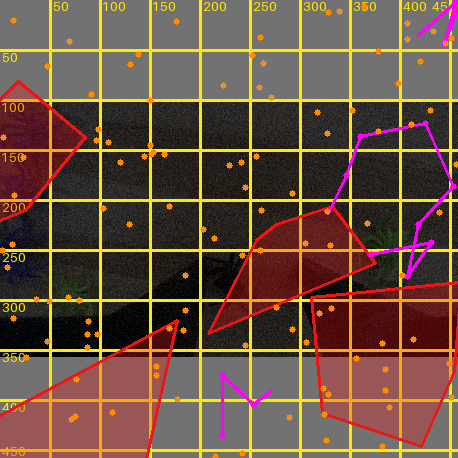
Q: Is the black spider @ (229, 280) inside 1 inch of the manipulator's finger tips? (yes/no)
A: yes
